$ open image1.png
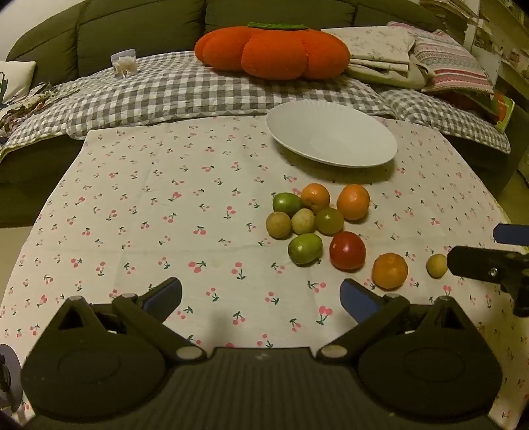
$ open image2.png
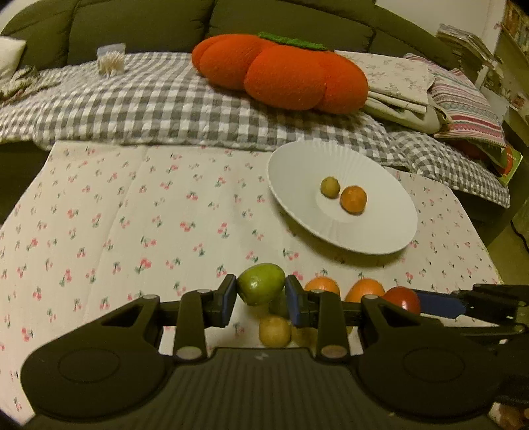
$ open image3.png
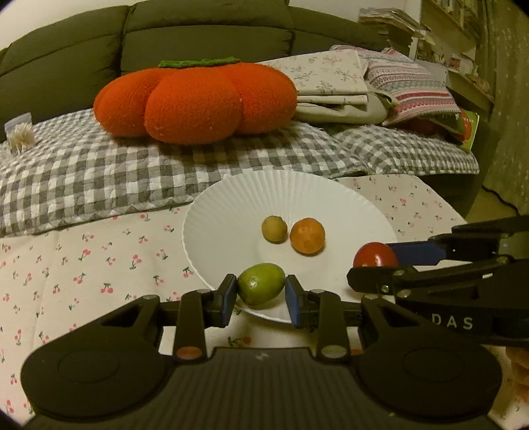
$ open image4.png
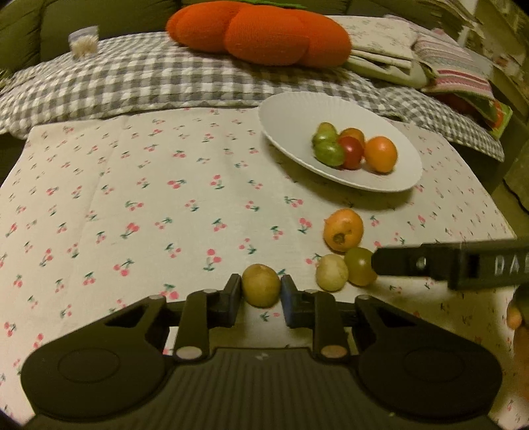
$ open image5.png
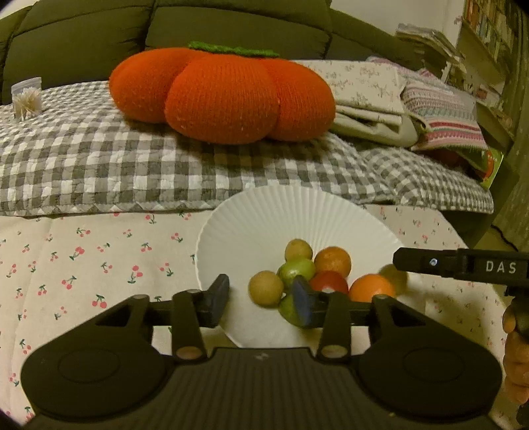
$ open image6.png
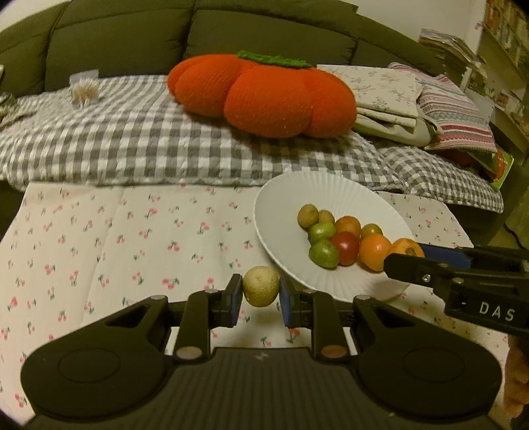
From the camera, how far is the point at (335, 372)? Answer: 0.052 m.
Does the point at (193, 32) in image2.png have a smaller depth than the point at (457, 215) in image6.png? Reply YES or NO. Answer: NO.
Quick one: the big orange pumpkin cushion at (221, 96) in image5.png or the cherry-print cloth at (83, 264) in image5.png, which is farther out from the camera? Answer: The big orange pumpkin cushion.
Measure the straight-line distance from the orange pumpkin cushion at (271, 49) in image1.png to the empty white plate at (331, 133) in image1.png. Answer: 0.200 m.
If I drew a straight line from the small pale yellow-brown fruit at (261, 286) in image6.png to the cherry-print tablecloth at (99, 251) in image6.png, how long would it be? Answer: 0.207 m.
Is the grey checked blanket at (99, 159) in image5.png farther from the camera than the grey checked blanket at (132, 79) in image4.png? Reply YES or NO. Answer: NO.
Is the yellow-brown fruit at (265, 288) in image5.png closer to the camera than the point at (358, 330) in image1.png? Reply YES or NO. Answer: NO.
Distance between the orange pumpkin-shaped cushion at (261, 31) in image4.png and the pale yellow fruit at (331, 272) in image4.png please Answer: 0.337 m.
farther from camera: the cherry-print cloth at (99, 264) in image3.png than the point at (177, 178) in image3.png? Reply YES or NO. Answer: NO.
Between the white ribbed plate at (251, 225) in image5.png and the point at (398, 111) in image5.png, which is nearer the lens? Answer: The white ribbed plate at (251, 225) in image5.png.
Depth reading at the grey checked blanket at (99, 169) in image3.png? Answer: 0.275 m.
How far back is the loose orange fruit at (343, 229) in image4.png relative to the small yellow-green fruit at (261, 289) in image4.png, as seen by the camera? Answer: 0.045 m.
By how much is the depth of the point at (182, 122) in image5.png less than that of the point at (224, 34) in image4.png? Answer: 0.058 m.
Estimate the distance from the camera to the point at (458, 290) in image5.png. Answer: 0.257 m.
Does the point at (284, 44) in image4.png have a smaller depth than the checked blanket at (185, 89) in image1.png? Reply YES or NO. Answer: YES.
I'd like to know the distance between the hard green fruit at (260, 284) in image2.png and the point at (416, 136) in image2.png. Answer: 0.606 m.
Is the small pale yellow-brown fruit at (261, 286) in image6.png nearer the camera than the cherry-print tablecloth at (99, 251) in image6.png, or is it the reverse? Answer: The small pale yellow-brown fruit.
